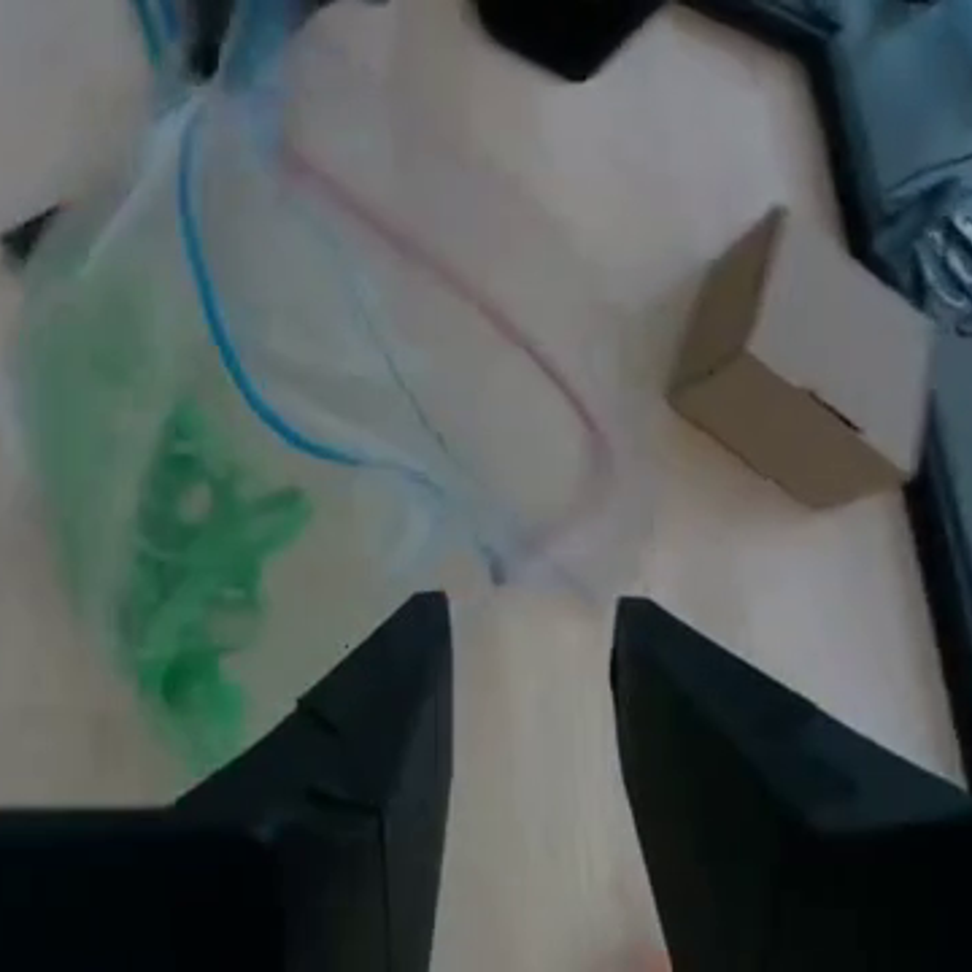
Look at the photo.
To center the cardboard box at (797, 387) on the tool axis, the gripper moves 14.2cm to the right and 3.6cm down.
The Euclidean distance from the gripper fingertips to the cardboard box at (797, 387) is 31.3cm.
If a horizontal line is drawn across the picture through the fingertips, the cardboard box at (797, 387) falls above it.
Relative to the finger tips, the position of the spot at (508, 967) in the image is lower.
